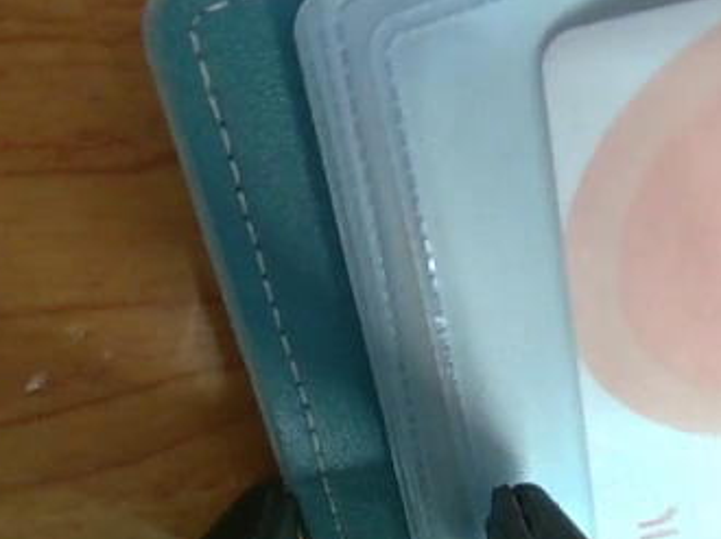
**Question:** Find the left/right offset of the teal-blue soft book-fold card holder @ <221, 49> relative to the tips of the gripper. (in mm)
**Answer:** 14mm to the left.

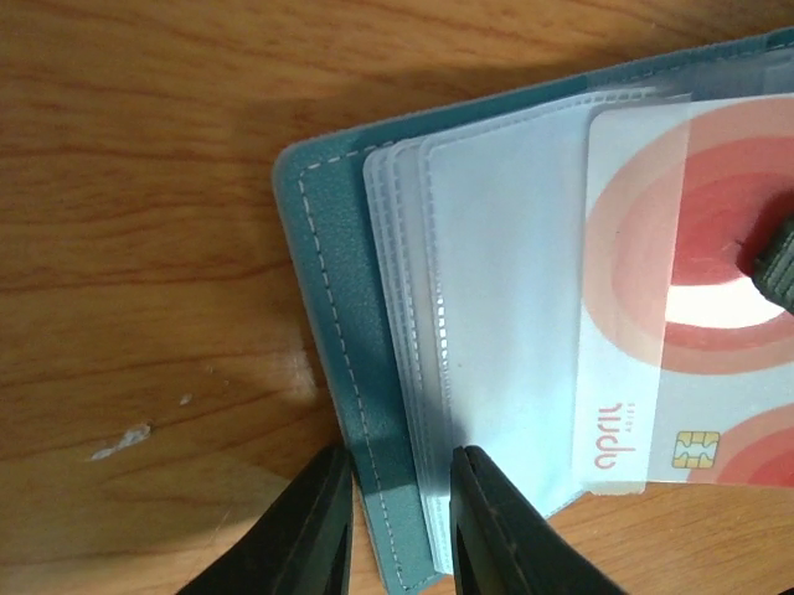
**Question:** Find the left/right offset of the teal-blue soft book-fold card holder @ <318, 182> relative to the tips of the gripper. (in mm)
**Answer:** 12mm to the left.

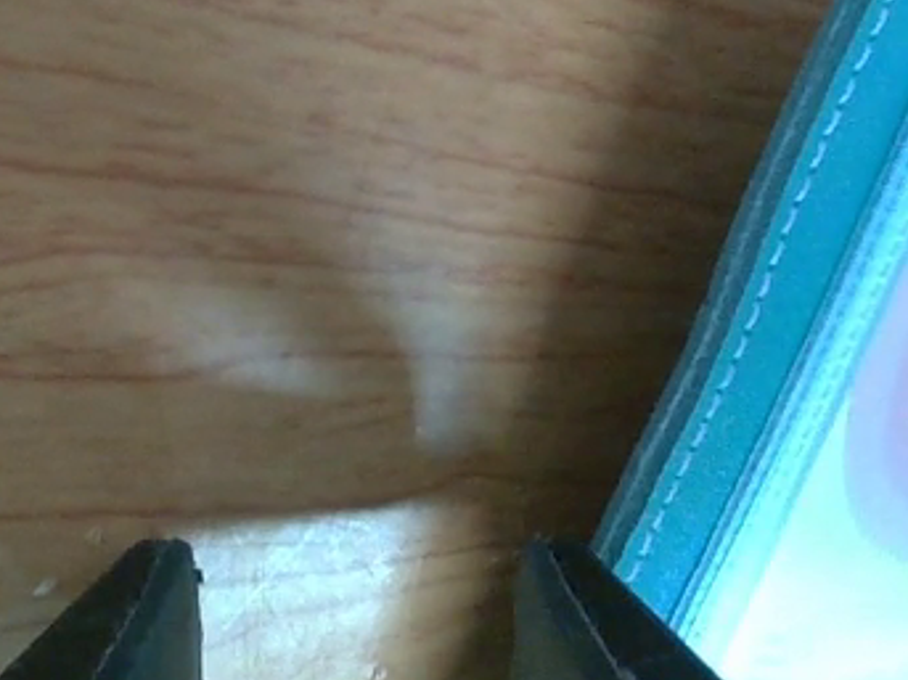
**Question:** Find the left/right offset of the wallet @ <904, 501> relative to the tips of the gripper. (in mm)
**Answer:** 57mm to the right.

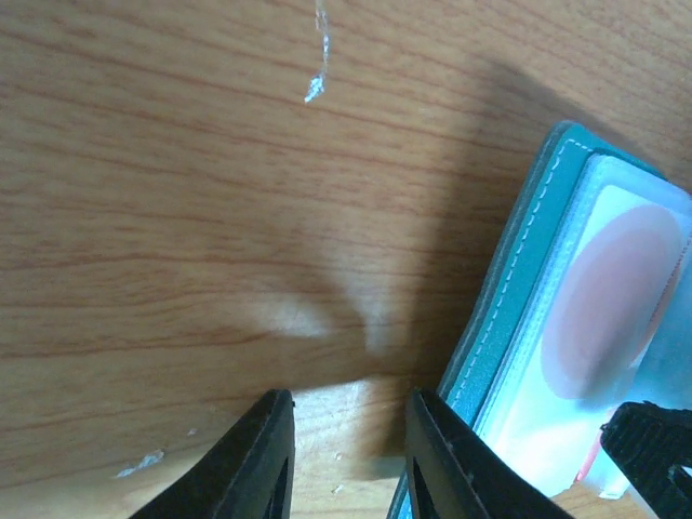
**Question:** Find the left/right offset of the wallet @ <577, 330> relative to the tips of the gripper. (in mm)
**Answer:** 56mm to the right.

